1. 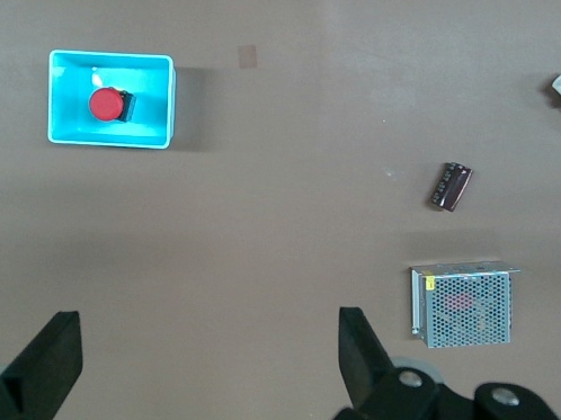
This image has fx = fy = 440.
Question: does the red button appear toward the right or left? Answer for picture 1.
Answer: Left.

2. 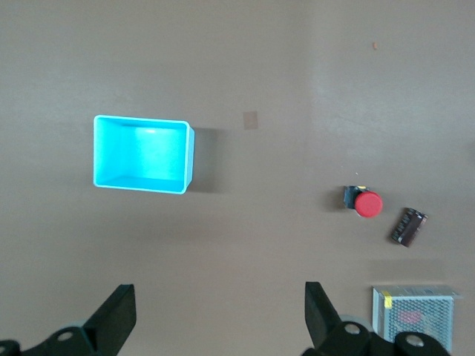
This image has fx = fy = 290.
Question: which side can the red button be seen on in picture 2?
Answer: Right.

